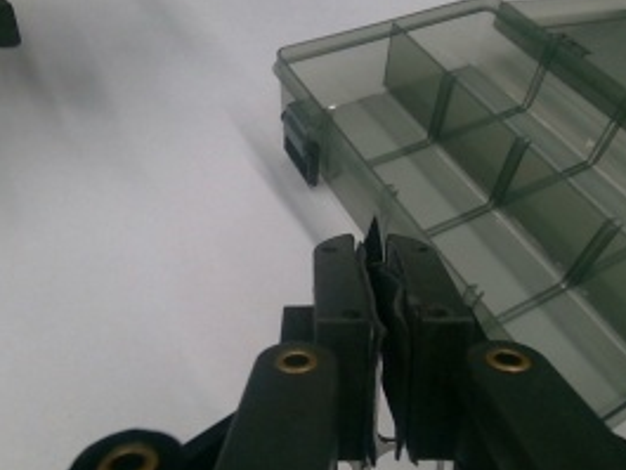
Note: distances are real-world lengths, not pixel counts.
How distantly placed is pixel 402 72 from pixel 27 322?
0.672 feet

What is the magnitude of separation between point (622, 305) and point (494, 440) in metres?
0.156

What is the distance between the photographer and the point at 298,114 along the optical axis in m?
0.221

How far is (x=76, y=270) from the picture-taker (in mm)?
210

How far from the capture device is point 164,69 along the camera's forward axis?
29.5 cm

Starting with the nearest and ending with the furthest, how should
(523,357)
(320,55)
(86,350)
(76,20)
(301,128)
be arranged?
1. (523,357)
2. (86,350)
3. (301,128)
4. (320,55)
5. (76,20)

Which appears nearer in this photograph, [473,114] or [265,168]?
[473,114]

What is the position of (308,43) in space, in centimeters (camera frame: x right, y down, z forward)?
(-0.2, -8.8, 23.9)

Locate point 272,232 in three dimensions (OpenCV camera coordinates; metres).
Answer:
(-0.017, -0.001, 0.224)

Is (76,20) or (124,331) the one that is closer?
(124,331)

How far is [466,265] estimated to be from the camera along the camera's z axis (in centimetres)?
21.3

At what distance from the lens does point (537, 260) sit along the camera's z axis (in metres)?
0.215

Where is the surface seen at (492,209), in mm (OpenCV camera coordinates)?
(82, -12, 232)

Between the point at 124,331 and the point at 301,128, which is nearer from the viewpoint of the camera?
the point at 124,331

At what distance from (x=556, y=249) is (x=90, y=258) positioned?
0.630 ft

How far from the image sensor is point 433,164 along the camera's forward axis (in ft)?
0.822

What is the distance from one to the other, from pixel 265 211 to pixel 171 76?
0.114m

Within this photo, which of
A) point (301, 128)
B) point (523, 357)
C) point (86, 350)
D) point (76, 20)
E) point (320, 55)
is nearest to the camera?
point (523, 357)

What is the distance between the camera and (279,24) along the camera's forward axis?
0.326 meters

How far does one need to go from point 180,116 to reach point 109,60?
0.224 feet

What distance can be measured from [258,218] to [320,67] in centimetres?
8.2

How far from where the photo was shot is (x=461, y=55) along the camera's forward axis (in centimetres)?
29.2

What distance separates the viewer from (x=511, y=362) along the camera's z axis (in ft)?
0.236
